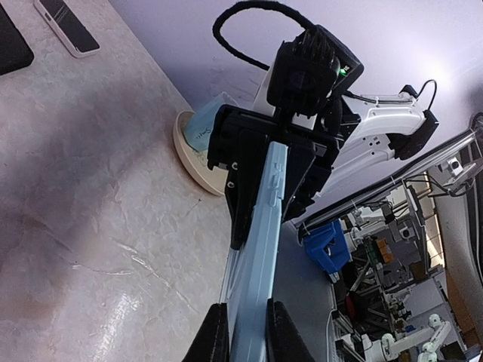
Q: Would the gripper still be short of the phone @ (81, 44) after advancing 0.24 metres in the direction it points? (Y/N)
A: Y.
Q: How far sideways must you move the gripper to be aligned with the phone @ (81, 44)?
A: It comes to 0.260 metres left.
